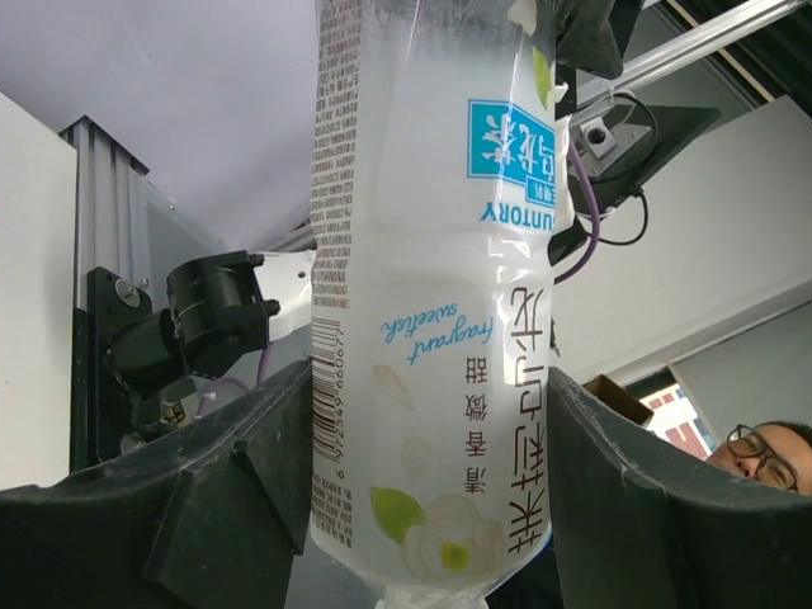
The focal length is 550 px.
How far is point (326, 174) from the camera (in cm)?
12.3
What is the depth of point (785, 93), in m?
2.62
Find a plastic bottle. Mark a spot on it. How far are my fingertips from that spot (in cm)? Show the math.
Where the fingertips would meet: at (431, 372), depth ≈ 14.9 cm
Plastic bottle: at (435, 171), depth ≈ 11.5 cm
Forward = object depth - fingertip depth = 11.5 - 14.9 = -3.4 cm
Right of the fingertips ≈ 0.2 cm
Down from the fingertips ≈ -4.5 cm
Straight-line distance = √(forward² + right² + down²) = √((-3.4)² + 0.2² + (-4.5)²) = 5.6 cm
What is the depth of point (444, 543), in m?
0.12
